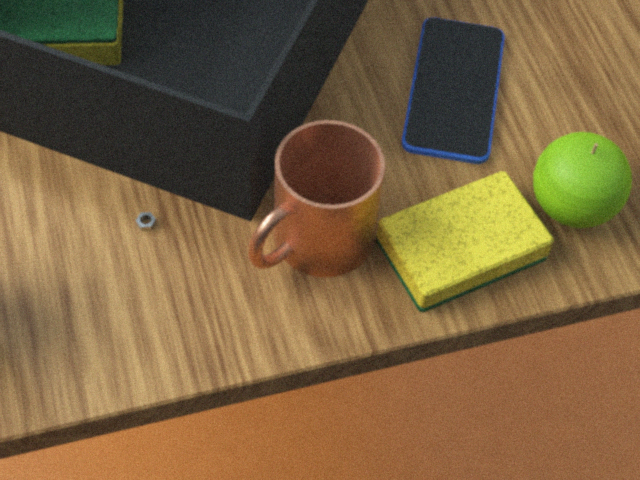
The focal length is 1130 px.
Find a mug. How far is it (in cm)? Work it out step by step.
Pixel: (326, 178)
Opposite edges: (307, 273), (329, 120)
Size in pixels = sqrt((329 - 307)^2 + (273 - 120)^2) = 155 px
Actual size: about 11.4 cm
Depth = focal length * actual size / size in pixels = 1130 * 11.4 / 155 = 83.1 cm
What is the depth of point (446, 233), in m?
0.828
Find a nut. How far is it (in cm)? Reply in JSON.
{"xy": [143, 218], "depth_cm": 85.3}
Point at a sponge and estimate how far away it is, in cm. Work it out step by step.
Pixel: (463, 241)
Opposite edges: (393, 269), (532, 210)
Size in pixels = sqrt((532 - 393)^2 + (269 - 210)^2) = 151 px
Actual size: about 11.3 cm
Depth = focal length * actual size / size in pixels = 1130 * 11.3 / 151 = 84.6 cm
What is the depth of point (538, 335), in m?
1.896
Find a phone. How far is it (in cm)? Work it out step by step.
Pixel: (454, 91)
Opposite edges: (412, 83), (496, 97)
Size in pixels = sqrt((496 - 412)^2 + (97 - 83)^2) = 85 px
Actual size: about 6.9 cm
Depth = focal length * actual size / size in pixels = 1130 * 6.9 / 85 = 91.7 cm
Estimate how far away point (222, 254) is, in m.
0.842
